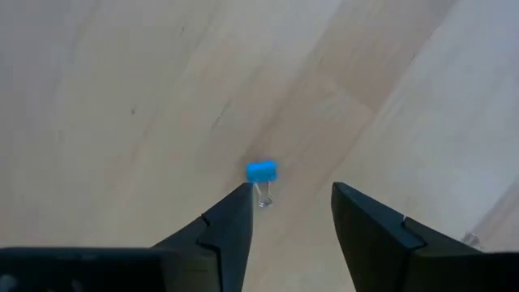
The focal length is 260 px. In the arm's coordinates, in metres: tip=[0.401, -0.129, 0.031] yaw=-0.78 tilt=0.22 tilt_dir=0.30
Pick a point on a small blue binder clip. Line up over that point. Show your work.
Small blue binder clip: pixel (261, 172)
Spot straight below the gripper: (274, 176)
Gap right in the image ≈ -0.008 m
Gap up in the image ≈ 0.002 m
Image right, in the arm's axes = (cos(yaw), sin(yaw)) = (cos(-0.78), sin(-0.78)) = (0.711, -0.703)
Image up, in the arm's axes = (-sin(yaw), cos(yaw)) = (0.703, 0.711)
Move = gap right * image right + gap up * image up = -0.008 * (0.711, -0.703) + 0.002 * (0.703, 0.711) = (-0.004, 0.007) m
New position = tip + move = (0.401, -0.129) + (-0.004, 0.007) = (0.397, -0.122) m
Length of the move = sqrt((-0.004)^2 + 0.007^2) = 0.008 m
Lined up before moving (within 0.02 m)? 0.008 < 0.02, so yes
